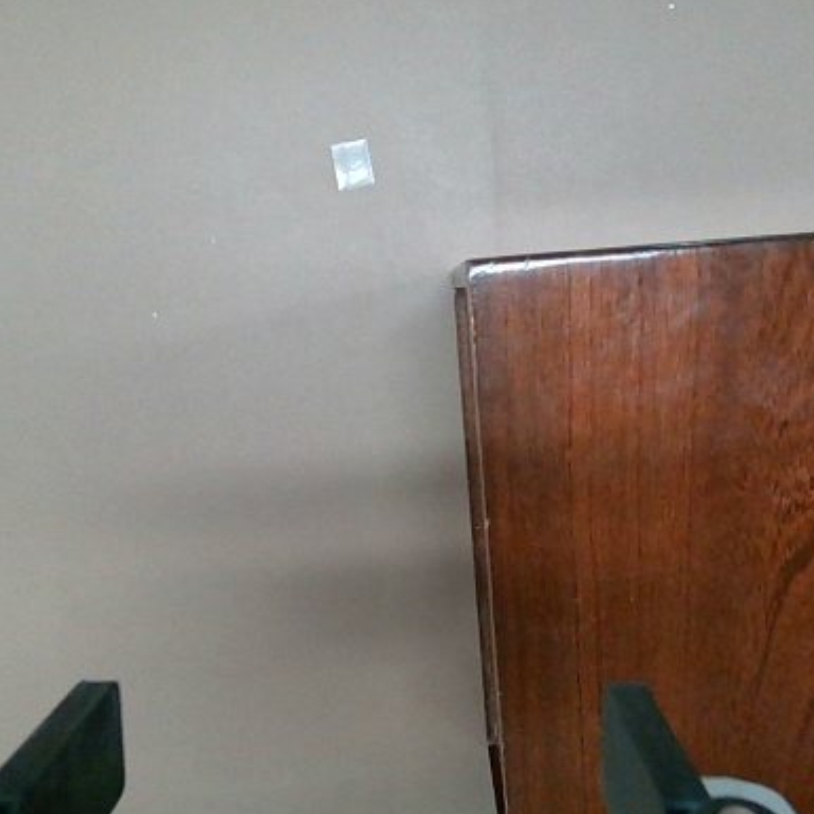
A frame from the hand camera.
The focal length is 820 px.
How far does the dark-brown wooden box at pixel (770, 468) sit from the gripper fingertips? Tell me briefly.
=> 10 inches from the fingertips.
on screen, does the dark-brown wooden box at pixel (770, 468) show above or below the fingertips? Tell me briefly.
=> In the frame, the dark-brown wooden box at pixel (770, 468) is above the fingertips.
